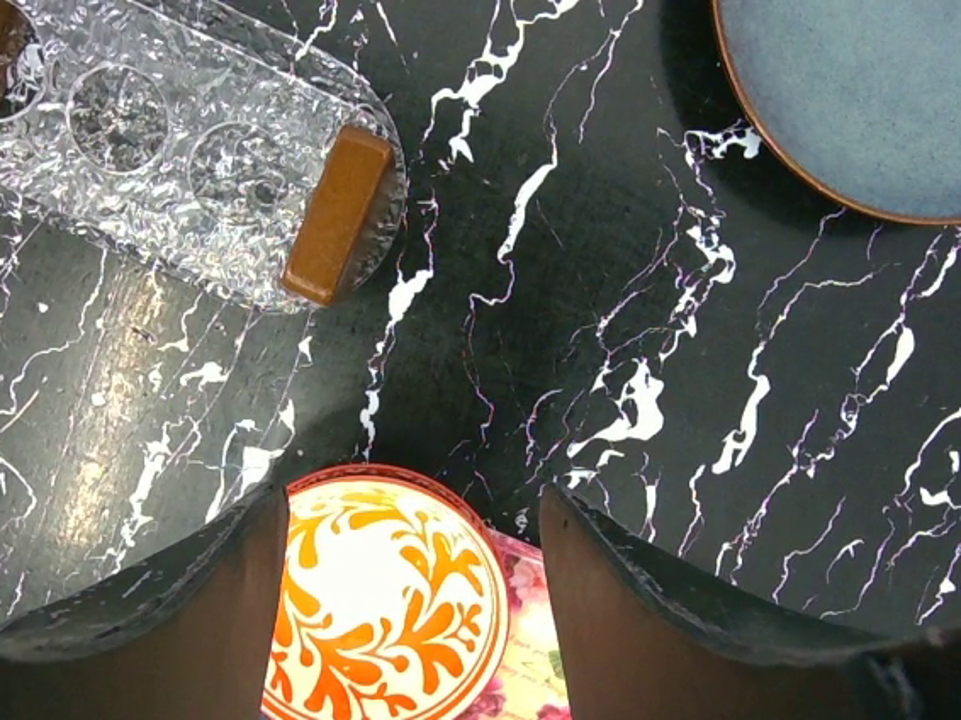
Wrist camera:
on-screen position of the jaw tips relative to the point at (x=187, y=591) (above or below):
above
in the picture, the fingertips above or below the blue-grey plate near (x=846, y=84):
below
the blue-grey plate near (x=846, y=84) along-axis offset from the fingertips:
0.215 m
